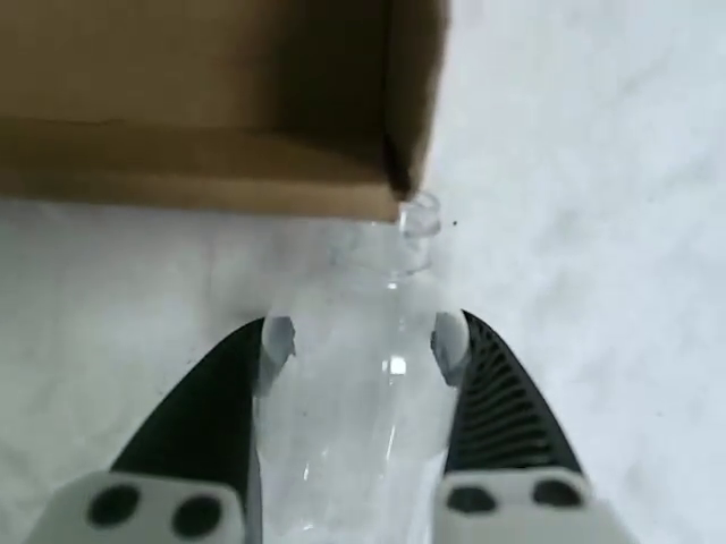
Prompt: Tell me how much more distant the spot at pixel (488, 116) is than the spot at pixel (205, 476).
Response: about 3.7 centimetres

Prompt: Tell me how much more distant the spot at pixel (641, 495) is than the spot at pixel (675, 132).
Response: about 2.9 centimetres

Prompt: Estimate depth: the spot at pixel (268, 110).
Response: about 11.6 centimetres

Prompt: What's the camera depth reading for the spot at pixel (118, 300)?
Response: about 13.1 centimetres

